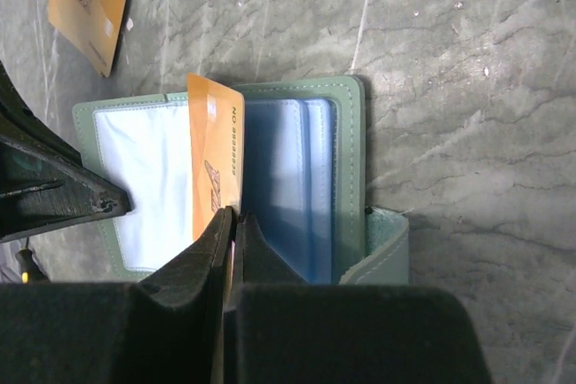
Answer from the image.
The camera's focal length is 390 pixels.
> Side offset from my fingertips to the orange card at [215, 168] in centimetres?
Left: 0.9 centimetres.
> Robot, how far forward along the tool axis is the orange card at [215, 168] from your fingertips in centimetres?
Roughly 1.7 centimetres.
